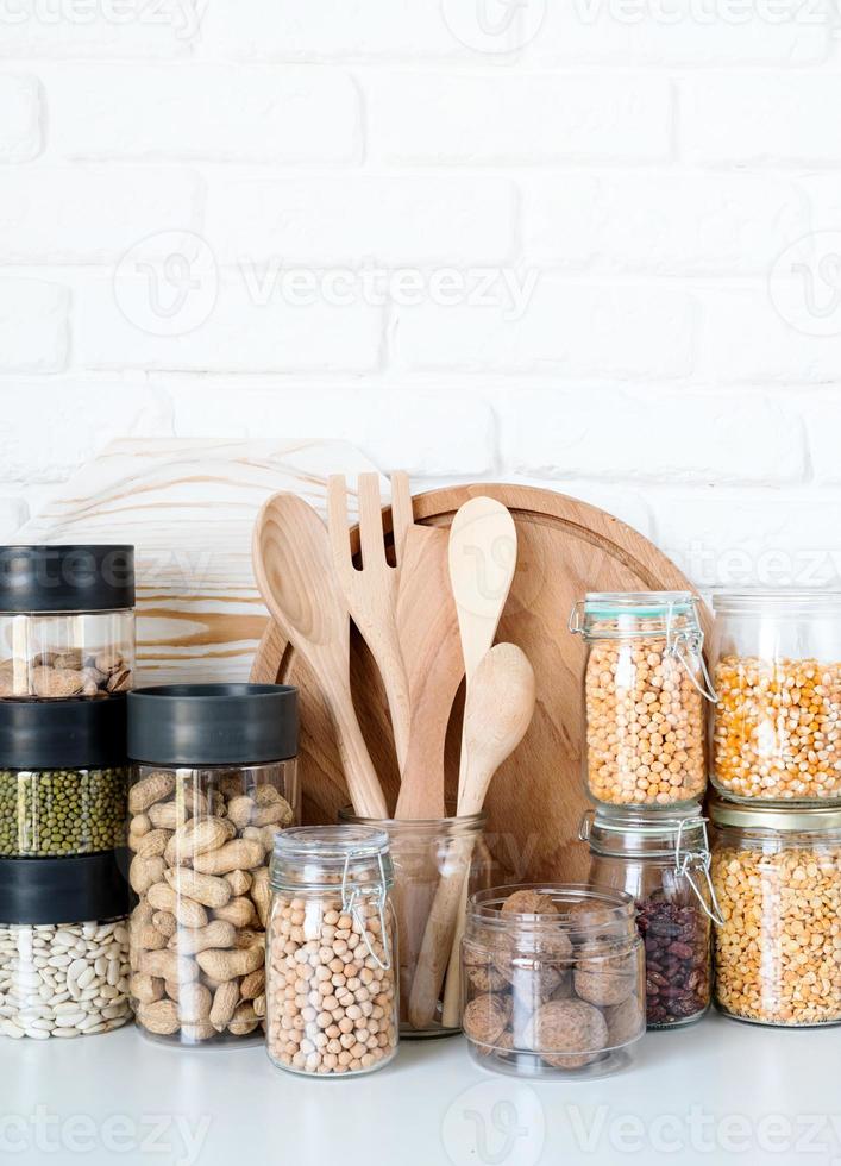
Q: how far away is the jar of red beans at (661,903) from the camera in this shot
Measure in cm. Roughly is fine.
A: 97 cm
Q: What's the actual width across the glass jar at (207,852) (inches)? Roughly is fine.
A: 3 in
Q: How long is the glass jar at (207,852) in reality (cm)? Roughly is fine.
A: 18 cm
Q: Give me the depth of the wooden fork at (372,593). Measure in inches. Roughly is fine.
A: 41 in
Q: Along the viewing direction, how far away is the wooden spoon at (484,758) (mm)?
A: 1005 mm
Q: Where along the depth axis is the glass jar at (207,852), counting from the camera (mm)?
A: 949 mm
